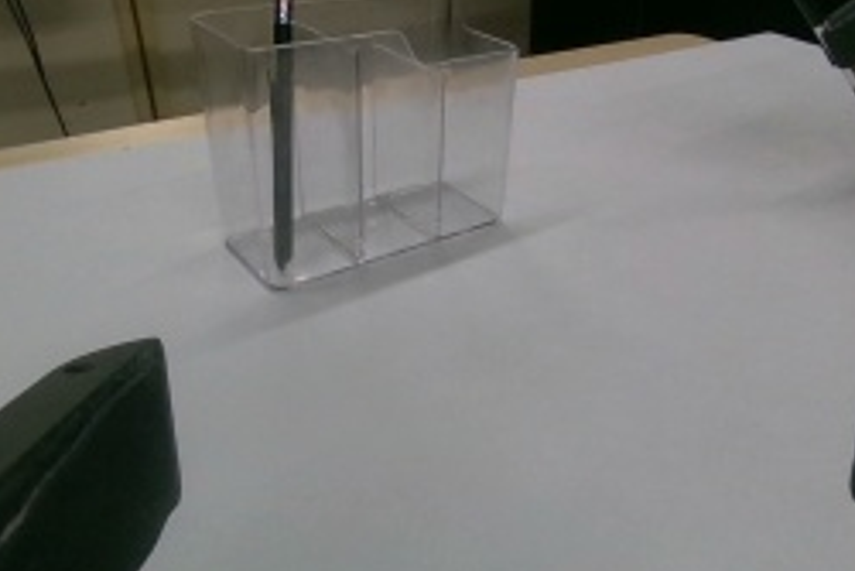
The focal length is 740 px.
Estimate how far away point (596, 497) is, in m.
0.226
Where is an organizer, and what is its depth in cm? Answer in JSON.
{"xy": [395, 83], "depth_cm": 29.3}
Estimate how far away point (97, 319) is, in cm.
29.4
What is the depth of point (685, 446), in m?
0.246
